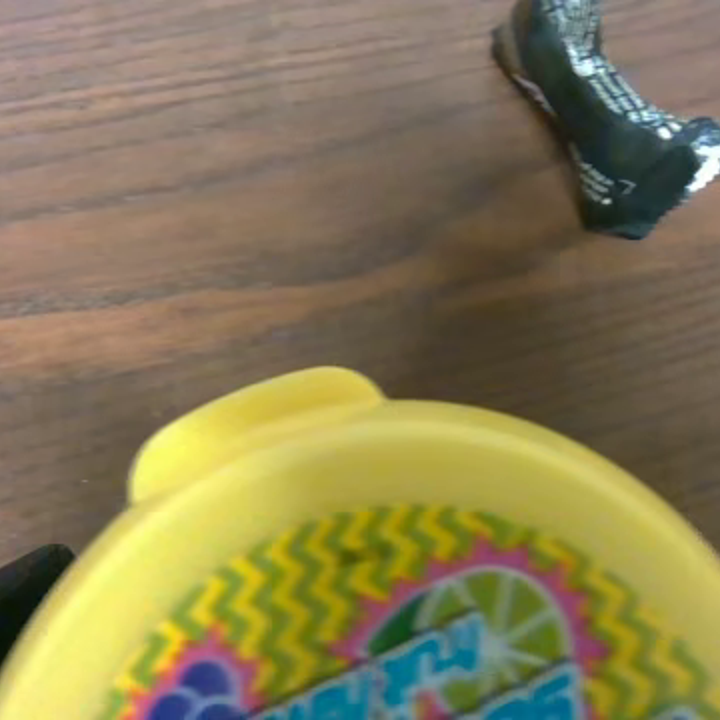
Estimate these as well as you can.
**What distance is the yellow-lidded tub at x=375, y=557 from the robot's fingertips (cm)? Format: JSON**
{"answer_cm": 3.0}

